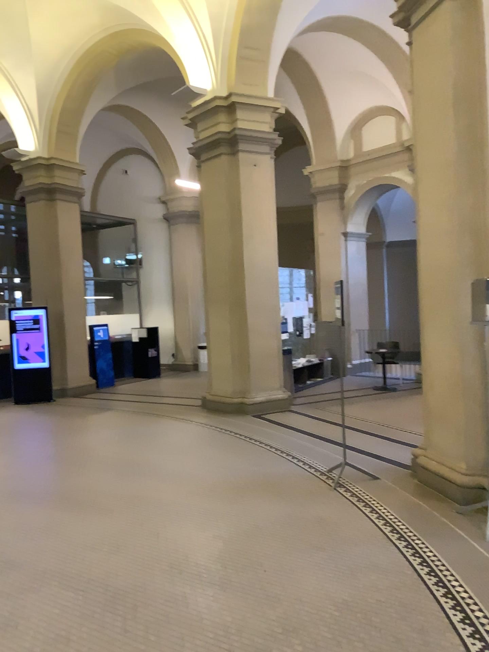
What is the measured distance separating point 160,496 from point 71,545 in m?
0.98

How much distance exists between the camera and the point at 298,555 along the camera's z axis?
3.45m

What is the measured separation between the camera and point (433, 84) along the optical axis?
442cm

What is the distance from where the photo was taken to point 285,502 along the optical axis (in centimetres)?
436

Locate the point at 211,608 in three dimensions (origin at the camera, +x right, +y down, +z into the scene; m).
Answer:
(-0.17, 1.55, 2.90)

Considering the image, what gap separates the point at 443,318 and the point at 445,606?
89.3 inches

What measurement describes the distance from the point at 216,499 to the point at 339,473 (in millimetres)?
1188

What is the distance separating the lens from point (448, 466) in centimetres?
441

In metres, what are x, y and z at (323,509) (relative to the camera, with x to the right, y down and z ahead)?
(0.62, 1.47, 4.17)

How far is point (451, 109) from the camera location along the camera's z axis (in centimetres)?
422

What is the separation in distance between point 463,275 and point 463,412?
108 cm

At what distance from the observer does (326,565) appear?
3.31 metres

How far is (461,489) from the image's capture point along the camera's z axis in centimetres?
423

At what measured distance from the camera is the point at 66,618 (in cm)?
286

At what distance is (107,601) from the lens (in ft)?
9.88

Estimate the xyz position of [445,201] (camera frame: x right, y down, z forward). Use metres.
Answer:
(1.61, -0.94, 4.31)
